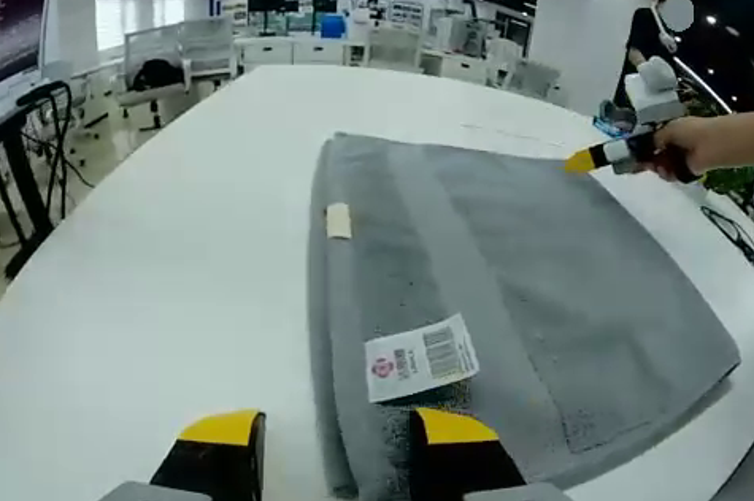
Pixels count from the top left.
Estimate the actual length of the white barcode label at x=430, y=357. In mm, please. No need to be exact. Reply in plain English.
In the real world, the longest dimension of the white barcode label at x=430, y=357 is about 48 millimeters.

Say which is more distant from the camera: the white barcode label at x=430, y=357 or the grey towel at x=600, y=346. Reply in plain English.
Of the white barcode label at x=430, y=357 and the grey towel at x=600, y=346, the more distant from the viewpoint is the grey towel.

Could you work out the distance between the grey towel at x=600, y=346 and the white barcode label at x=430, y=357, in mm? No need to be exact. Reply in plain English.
The distance separating the grey towel at x=600, y=346 and the white barcode label at x=430, y=357 is roughly 124 millimeters.

